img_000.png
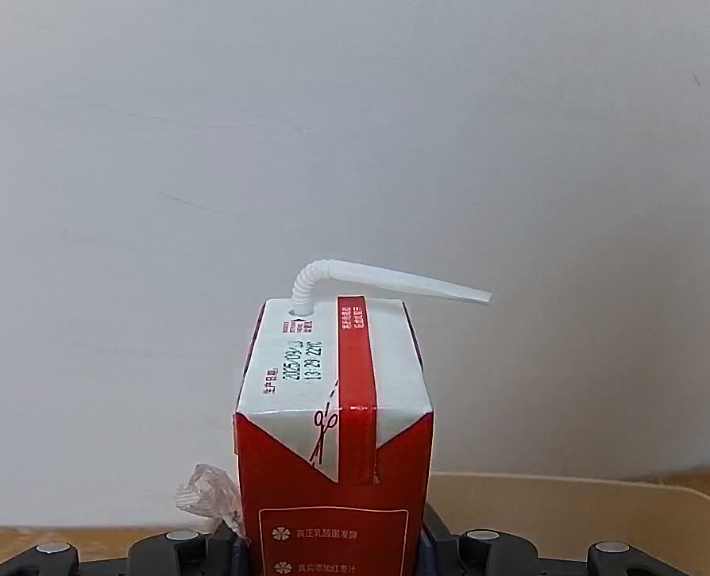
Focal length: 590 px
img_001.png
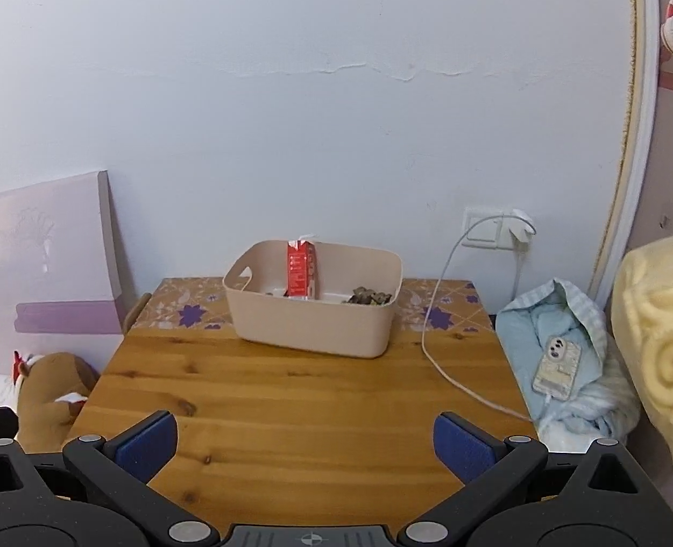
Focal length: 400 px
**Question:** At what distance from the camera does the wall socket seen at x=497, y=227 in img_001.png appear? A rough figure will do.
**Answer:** Approx. 82 cm

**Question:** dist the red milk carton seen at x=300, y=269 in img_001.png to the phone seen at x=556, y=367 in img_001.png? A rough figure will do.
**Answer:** Approx. 55 cm

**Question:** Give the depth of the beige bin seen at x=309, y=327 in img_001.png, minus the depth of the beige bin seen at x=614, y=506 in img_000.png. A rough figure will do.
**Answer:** 32 cm

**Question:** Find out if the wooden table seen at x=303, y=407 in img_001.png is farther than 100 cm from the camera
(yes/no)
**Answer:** No

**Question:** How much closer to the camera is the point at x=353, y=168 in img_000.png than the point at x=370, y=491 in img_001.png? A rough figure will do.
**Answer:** 15 cm

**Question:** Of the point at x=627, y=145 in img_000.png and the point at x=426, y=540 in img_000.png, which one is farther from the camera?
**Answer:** The point at x=627, y=145 in img_000.png

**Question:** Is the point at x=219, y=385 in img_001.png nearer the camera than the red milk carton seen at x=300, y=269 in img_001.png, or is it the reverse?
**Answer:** The point at x=219, y=385 in img_001.png

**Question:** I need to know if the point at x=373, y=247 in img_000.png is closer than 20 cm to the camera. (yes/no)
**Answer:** No

